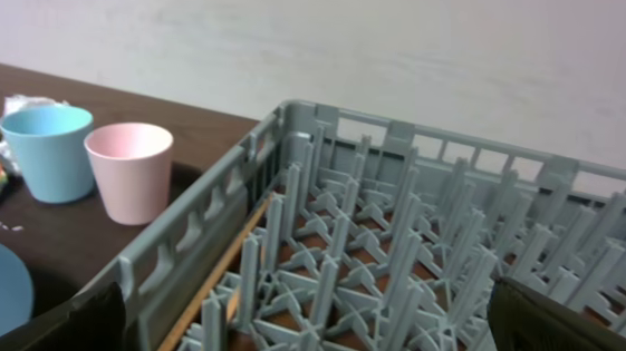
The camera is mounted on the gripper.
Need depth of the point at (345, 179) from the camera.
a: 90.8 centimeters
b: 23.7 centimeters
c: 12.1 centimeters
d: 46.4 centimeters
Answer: d
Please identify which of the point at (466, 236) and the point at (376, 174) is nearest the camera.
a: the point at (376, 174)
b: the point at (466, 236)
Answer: b
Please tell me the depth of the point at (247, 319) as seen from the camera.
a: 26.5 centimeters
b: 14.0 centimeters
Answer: a
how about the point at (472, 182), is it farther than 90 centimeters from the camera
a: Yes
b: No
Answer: b
